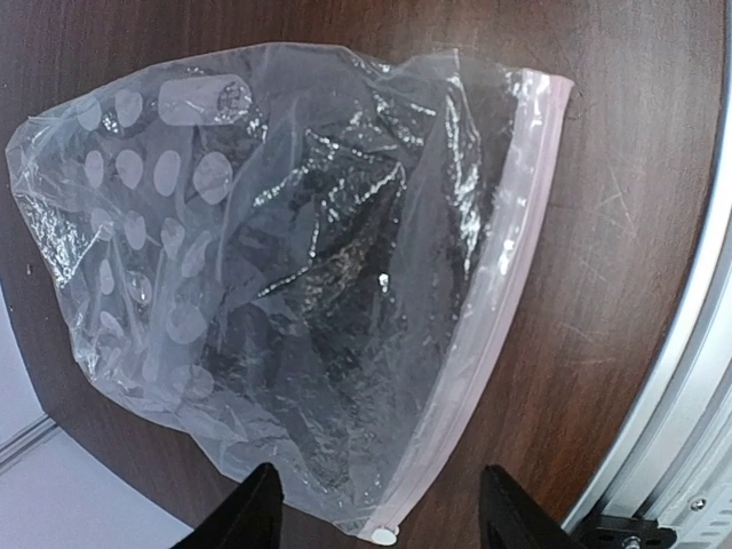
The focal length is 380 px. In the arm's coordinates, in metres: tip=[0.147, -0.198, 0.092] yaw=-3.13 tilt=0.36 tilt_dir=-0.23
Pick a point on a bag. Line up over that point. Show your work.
Bag: pixel (286, 286)
Going straight down, the gripper lands at: (446, 345)
Gap right in the image ≈ -0.080 m
Gap up in the image ≈ 0.019 m
Image right, in the arm's axes = (cos(yaw), sin(yaw)) = (cos(-3.13), sin(-3.13)) = (-1.000, -0.012)
Image up, in the arm's axes = (-sin(yaw), cos(yaw)) = (0.012, -1.000)
Move = gap right × image right + gap up × image up = -0.080 × (-1.000, -0.012) + 0.019 × (0.012, -1.000) = (0.080, -0.018) m
Target = tip + move = (0.147, -0.198) + (0.080, -0.018) = (0.227, -0.216) m
Distance to move = √(0.080² + (-0.018)²) = 0.082 m
Lined up before the move (within 0.02 m)? 0.082 ≥ 0.02, so no
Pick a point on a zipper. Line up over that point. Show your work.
Zipper: pixel (492, 286)
Going straight down, the gripper lands at: (446, 345)
Gap right in the image ≈ 0.018 m
Gap up in the image ≈ 0.040 m
Image right, in the arm's axes = (cos(yaw), sin(yaw)) = (cos(-3.13), sin(-3.13)) = (-1.000, -0.012)
Image up, in the arm's axes = (-sin(yaw), cos(yaw)) = (0.012, -1.000)
Move = gap right × image right + gap up × image up = 0.018 × (-1.000, -0.012) + 0.040 × (0.012, -1.000) = (-0.018, -0.040) m
Target = tip + move = (0.147, -0.198) + (-0.018, -0.040) = (0.129, -0.238) m
Distance to move = √((-0.018)² + (-0.040)²) = 0.044 m
Lined up before the move (within 0.02 m)? 0.044 ≥ 0.02, so no
